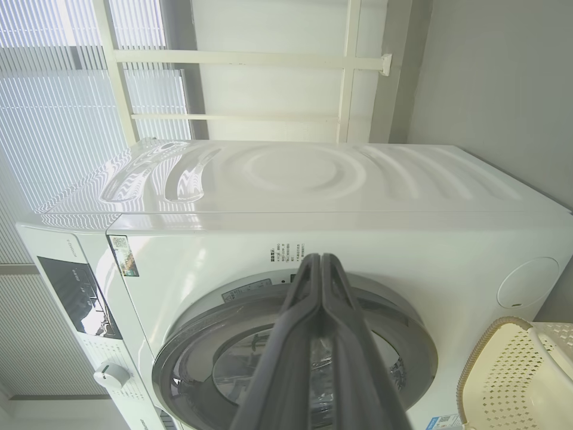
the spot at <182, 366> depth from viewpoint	444 mm
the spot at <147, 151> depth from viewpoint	673 mm
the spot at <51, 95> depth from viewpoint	1312 mm
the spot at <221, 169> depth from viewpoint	576 mm
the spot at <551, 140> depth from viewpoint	487 mm
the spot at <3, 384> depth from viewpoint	2109 mm
